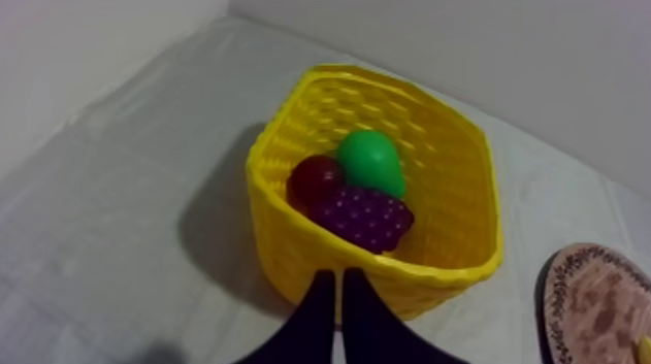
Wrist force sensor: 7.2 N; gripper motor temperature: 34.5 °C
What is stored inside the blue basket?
The basket is in fact yellow, and it holds what appear to be toy fruits.
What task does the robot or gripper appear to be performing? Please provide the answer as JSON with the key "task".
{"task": "picking up or placing toy fruit using a basket"}
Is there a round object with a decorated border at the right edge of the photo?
Yes, a round object with a decorated border is partly visible at the right edge.
Checking: how far is the pear @ <371, 161> from my camera right now, in m?
approximately 0.352 metres
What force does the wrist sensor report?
7.2 N
